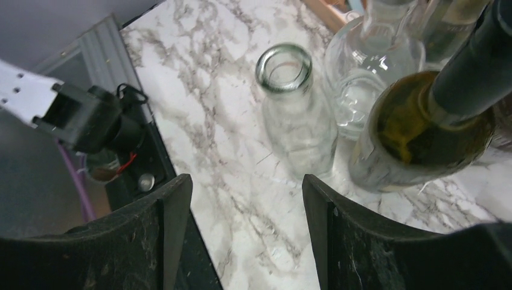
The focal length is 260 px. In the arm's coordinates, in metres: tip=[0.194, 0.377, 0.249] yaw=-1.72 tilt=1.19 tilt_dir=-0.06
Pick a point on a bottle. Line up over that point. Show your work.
Bottle: at (427, 133)
Spot straight below the gripper: (291, 209)
Gap right in the picture: about 0.104 m
Gap up in the picture: about 0.026 m
Picture right, in the arm's axes = (cos(yaw), sin(yaw)) = (cos(-1.72), sin(-1.72)) = (-0.149, -0.989)
Picture up, in the arm's axes = (-sin(yaw), cos(yaw)) = (0.989, -0.149)
Move = gap right * picture right + gap up * picture up = 0.104 * (-0.149, -0.989) + 0.026 * (0.989, -0.149) = (0.010, -0.107) m
Goal = tip + move = (0.194, 0.377) + (0.010, -0.107) = (0.204, 0.270) m
Length of the move = sqrt(0.010^2 + (-0.107)^2) = 0.107 m
Lined up before moving (within 0.02 m)? 0.107 >= 0.02, so no
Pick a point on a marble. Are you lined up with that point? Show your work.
Marble: at (198, 41)
Spot straight below the gripper: (291, 209)
Gap right in the picture: about -0.155 m
Gap up in the picture: about 0.300 m
Picture right, in the arm's axes = (cos(yaw), sin(yaw)) = (cos(-1.72), sin(-1.72)) = (-0.149, -0.989)
Picture up, in the arm's axes = (-sin(yaw), cos(yaw)) = (0.989, -0.149)
Move = gap right * picture right + gap up * picture up = -0.155 * (-0.149, -0.989) + 0.300 * (0.989, -0.149) = (0.320, 0.109) m
Goal = tip + move = (0.194, 0.377) + (0.320, 0.109) = (0.514, 0.486) m
Length of the move = sqrt(0.320^2 + 0.109^2) = 0.338 m
Lined up (within 0.02 m)? 0.338 >= 0.02, so no
